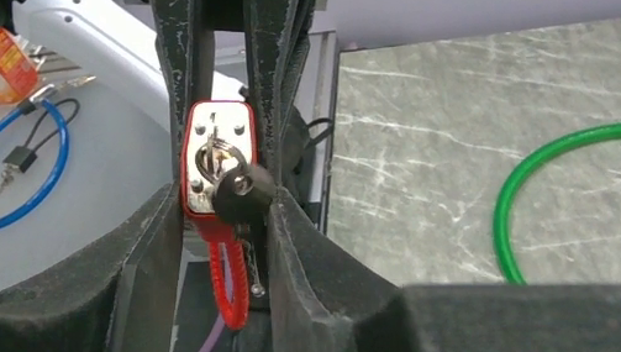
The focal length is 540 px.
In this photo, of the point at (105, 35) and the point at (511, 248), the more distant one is the point at (511, 248).
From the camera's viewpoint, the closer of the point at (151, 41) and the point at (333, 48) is the point at (151, 41).
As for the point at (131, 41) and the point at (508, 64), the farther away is the point at (508, 64).
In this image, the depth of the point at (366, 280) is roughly 8 centimetres.
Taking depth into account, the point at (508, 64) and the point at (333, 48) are 21 centimetres apart.
